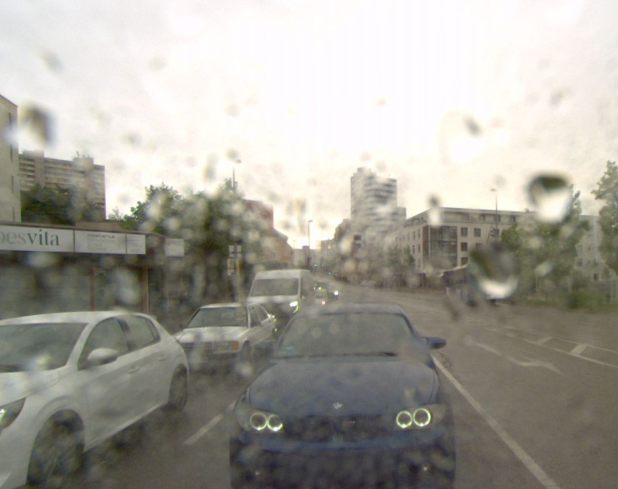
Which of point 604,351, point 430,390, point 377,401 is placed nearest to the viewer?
point 377,401

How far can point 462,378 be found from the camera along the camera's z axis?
8.51 meters

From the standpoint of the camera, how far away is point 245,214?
52640 millimetres

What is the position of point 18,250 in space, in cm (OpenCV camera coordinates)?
(-960, 33, 1799)

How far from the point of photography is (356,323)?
505cm

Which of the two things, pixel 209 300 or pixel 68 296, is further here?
pixel 209 300

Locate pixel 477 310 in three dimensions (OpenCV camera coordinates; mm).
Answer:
(10646, 4069, 28992)

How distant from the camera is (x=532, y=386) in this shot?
7.41 metres

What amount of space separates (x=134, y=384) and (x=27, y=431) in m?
1.67

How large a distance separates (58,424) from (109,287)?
20.0 m

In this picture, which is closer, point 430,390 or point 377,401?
point 377,401

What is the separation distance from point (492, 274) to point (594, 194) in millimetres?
10434

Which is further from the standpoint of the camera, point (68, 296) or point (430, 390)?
point (68, 296)

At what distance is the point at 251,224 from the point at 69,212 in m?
27.1

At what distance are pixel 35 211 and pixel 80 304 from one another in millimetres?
47478

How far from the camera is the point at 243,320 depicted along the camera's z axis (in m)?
12.2

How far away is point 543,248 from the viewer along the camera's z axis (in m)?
32.2

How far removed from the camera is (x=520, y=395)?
6905 mm

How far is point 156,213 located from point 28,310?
31.0 meters

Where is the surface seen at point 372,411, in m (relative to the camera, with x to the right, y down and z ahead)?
(0.48, 1.21, 3.40)

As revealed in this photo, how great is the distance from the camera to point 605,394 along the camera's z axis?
261 inches

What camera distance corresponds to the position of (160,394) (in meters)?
6.10

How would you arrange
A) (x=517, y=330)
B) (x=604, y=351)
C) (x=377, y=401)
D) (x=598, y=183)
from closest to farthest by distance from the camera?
(x=377, y=401), (x=604, y=351), (x=517, y=330), (x=598, y=183)
